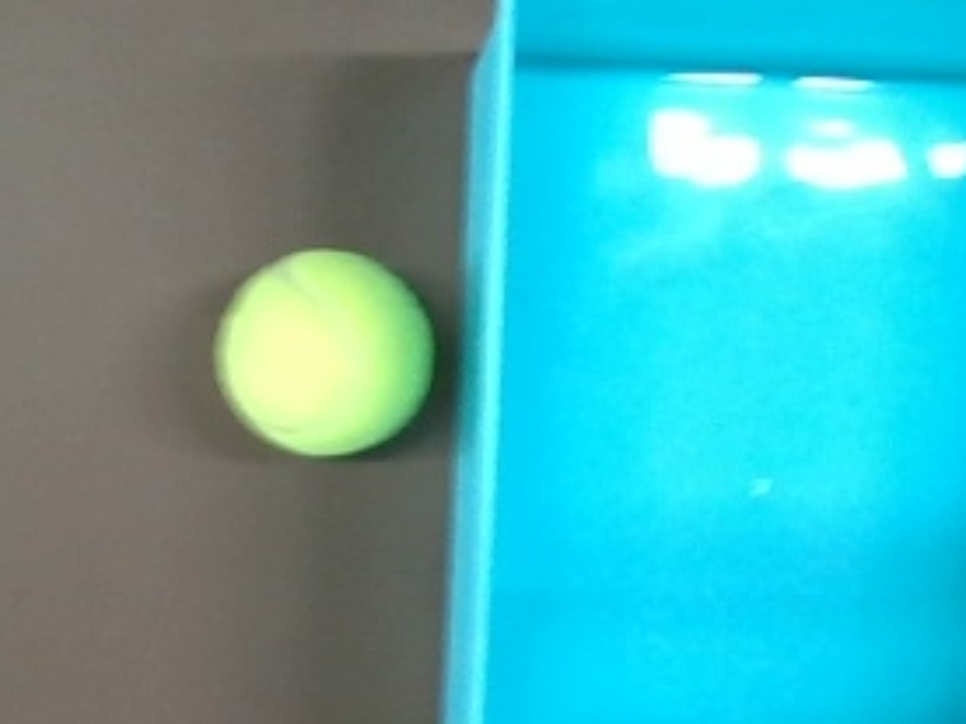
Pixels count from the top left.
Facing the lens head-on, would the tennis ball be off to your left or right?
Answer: Right
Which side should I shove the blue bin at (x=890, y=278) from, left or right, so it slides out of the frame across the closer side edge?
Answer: Left
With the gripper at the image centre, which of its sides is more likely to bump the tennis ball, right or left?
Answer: Left
